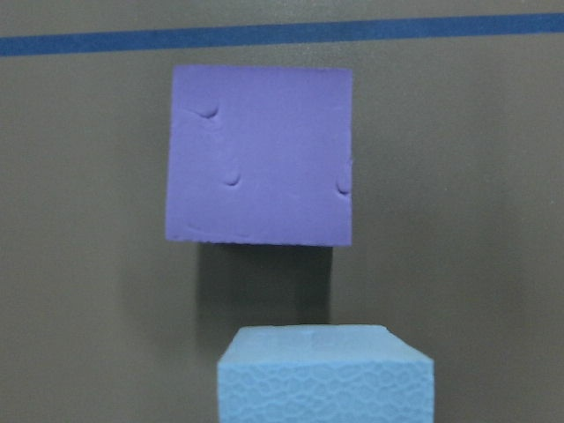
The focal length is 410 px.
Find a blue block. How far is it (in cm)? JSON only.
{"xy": [323, 374], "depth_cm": 10.8}
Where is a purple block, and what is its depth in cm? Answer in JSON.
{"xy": [259, 155], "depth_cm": 13.6}
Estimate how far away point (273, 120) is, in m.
0.137
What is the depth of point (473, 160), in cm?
19.5
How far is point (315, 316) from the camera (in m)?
0.191
